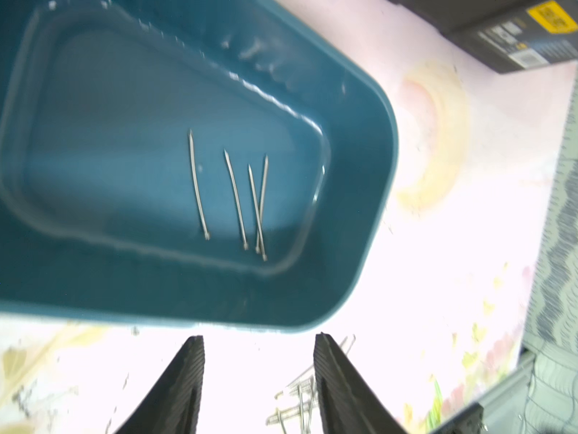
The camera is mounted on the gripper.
How far off is the nail @ x=245, y=246 from the hand's fingertips? I need it in centimeters.
11.3
